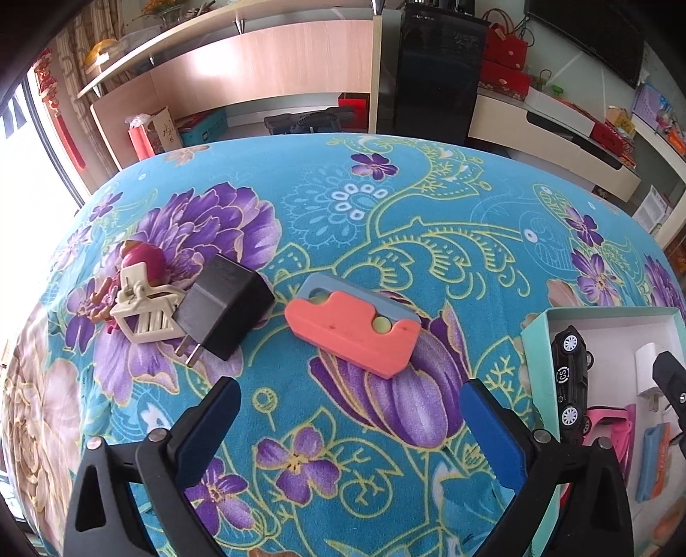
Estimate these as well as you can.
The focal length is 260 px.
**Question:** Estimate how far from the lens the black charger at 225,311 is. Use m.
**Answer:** about 0.128 m

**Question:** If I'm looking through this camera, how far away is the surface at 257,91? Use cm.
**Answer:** about 93.4 cm

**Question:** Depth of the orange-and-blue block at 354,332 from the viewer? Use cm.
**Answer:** about 13.2 cm

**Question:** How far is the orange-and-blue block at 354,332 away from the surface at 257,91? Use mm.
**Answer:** about 1402 mm

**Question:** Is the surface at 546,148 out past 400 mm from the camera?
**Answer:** yes

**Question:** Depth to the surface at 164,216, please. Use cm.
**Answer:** about 20.6 cm

